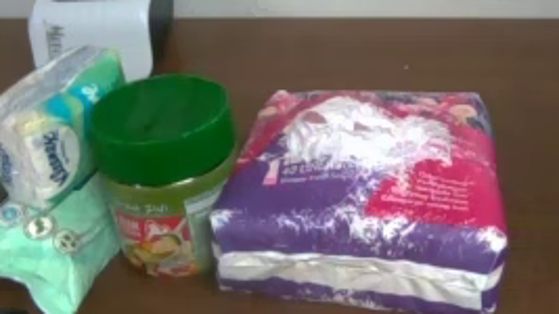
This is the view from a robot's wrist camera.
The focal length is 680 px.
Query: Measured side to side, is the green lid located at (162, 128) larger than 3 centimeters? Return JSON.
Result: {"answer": true}
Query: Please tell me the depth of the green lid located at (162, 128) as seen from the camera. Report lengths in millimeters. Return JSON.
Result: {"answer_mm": 308}
